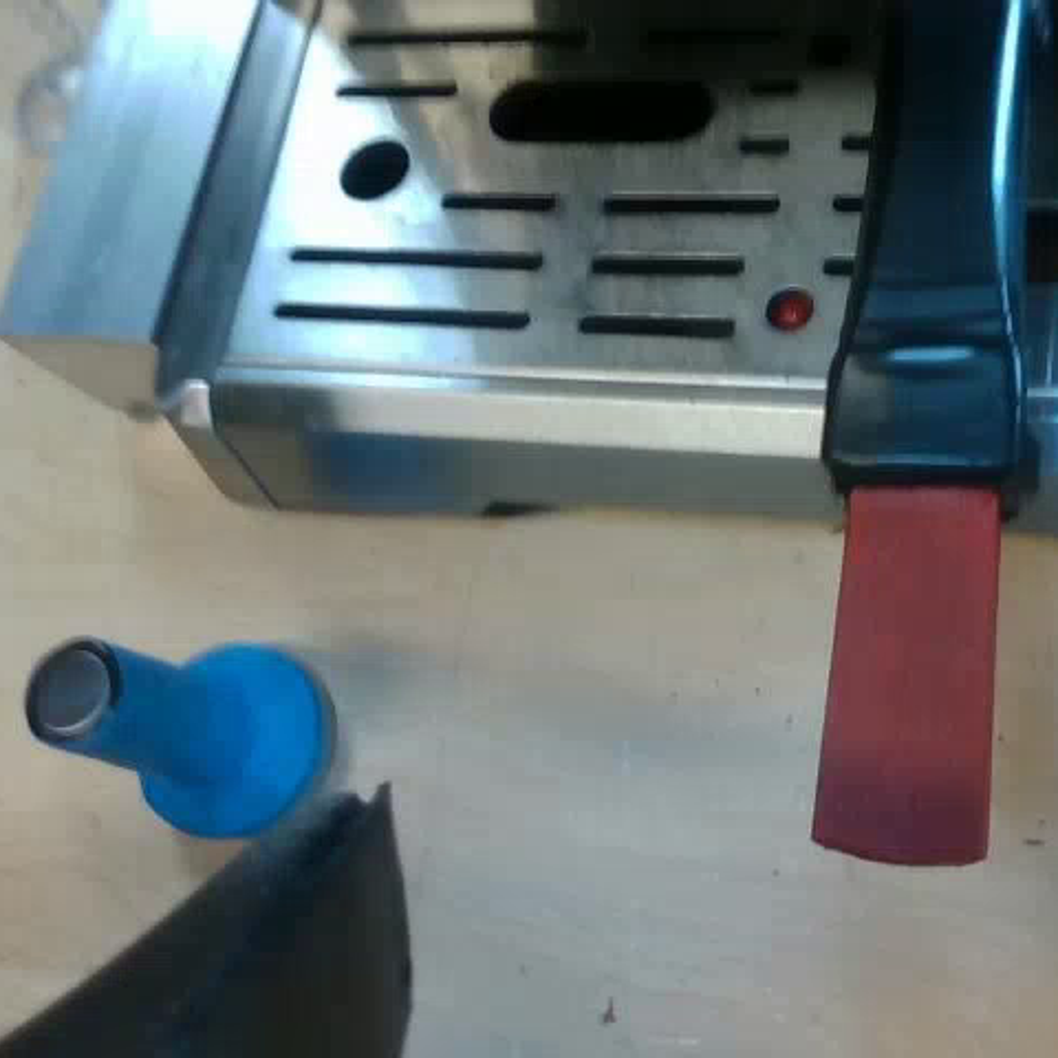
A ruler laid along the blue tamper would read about 2.9 in.
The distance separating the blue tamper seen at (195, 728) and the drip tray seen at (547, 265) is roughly 5.3 in.
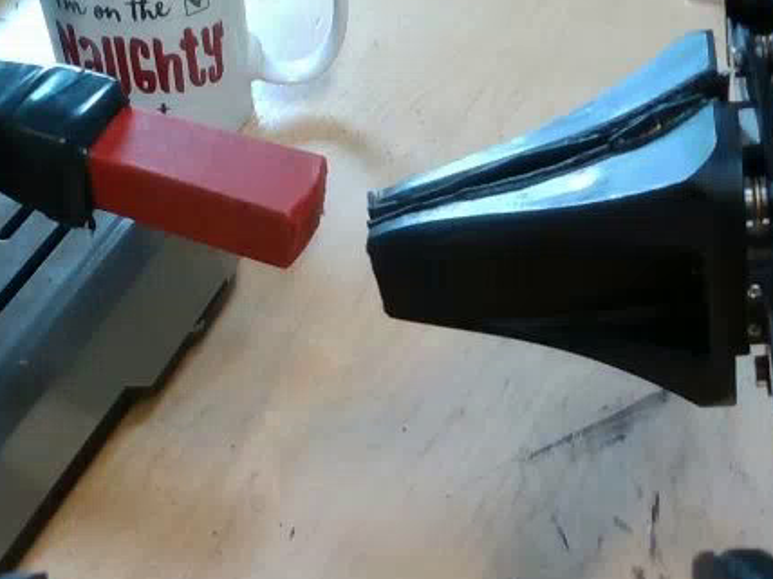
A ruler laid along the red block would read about 1.9 in.
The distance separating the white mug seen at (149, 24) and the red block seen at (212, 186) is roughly 9.0 in.
